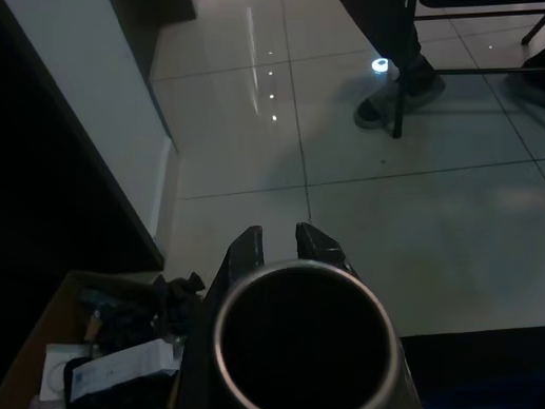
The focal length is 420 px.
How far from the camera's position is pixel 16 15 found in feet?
1.323

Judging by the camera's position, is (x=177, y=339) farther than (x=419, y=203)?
No

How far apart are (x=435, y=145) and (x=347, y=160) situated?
0.634 ft

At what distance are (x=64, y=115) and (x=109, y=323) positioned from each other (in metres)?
0.275

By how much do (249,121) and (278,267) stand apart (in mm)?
979

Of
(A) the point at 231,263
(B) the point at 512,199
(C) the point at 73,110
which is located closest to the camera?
(A) the point at 231,263

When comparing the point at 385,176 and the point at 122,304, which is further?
the point at 385,176

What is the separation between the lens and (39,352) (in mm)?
568

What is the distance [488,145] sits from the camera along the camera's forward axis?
915mm

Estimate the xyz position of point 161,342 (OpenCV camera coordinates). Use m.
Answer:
(-0.141, 0.175, 0.531)

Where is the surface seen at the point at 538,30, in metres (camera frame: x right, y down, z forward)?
(0.623, -0.410, 1.009)

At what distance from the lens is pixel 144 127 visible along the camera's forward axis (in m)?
0.801

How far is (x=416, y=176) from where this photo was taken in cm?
89.3

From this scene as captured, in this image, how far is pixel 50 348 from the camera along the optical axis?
1.908 feet

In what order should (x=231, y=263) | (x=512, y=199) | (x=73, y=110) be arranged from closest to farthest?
(x=231, y=263) < (x=73, y=110) < (x=512, y=199)

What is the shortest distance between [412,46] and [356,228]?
1.282ft

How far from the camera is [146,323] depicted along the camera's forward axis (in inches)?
22.18

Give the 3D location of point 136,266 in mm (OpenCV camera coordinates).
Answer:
(-254, 115, 775)

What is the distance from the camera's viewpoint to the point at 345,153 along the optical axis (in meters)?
0.938

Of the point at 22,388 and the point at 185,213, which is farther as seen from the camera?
the point at 185,213

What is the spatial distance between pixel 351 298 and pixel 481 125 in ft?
3.299

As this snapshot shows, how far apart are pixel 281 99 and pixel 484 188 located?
49.6 centimetres

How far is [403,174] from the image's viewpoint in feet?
2.949
